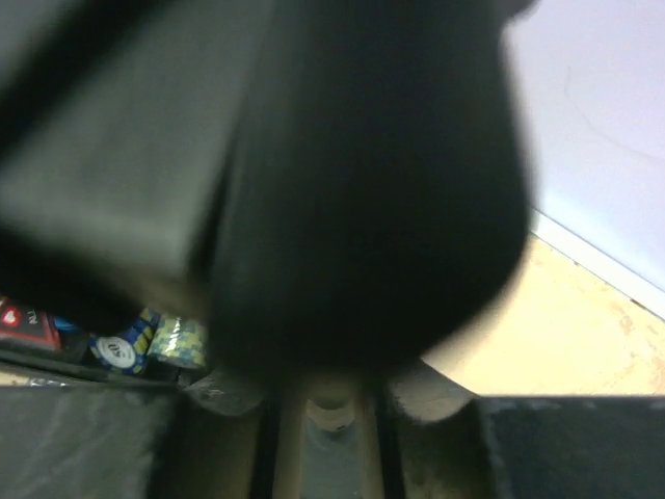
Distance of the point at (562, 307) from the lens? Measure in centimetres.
The camera is 33.4 centimeters from the point at (562, 307).
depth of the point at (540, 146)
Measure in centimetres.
Around 33.9 centimeters.
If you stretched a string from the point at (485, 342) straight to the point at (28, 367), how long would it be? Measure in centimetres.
Around 30.1 centimeters.
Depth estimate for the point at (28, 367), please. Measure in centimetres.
It's 27.3 centimeters away.
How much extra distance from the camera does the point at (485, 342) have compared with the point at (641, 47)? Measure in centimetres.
7.3 centimeters behind.
